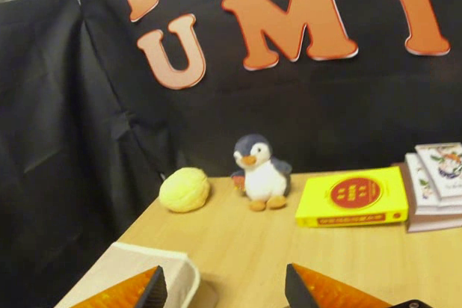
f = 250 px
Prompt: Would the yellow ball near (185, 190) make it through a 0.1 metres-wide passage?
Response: No

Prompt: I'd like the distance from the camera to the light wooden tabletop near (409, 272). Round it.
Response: Roughly 33 centimetres.

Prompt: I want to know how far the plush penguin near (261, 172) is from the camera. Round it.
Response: It's about 68 centimetres away.

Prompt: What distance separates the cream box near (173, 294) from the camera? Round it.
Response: I'd estimate 31 centimetres.

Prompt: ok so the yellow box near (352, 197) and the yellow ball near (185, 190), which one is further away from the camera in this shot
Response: The yellow ball is farther.

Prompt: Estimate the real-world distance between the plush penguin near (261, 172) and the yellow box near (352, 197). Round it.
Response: Roughly 26 centimetres.

